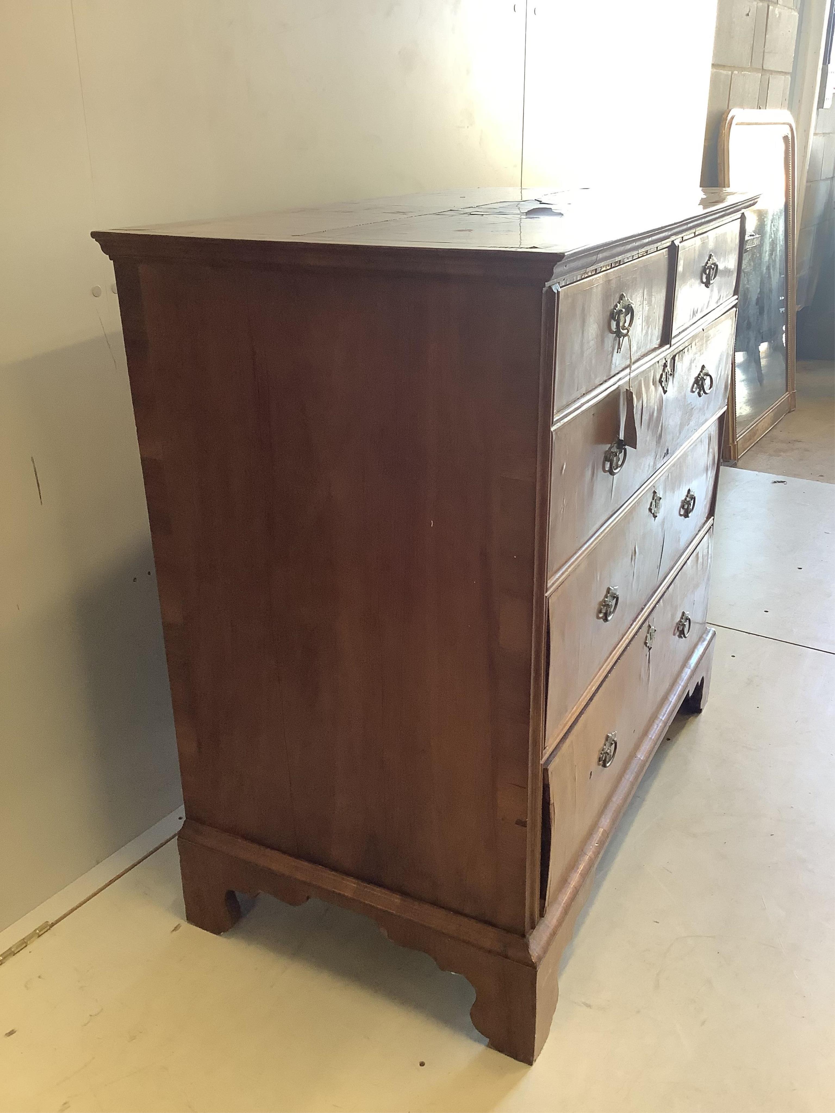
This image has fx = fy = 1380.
What's the distance to the string on tag at (630, 408) from the camera position?
The distance between the lens and the string on tag at (630, 408) is 1.67m.
What's the end-to-end length of the string on tag at (630, 408)?
At full length, the string on tag at (630, 408) measures close to 0.14m.
How long is the mirror with gilt frame at (762, 275) in actual size?
End to end, the mirror with gilt frame at (762, 275) spans about 1.04m.
Please tell me how long the walnut chest of drawers at (429, 550) is.
The longest measurement of the walnut chest of drawers at (429, 550) is around 1.00m.
Give me the depth of the mirror with gilt frame at (762, 275).
The depth at the mirror with gilt frame at (762, 275) is 4.04m.
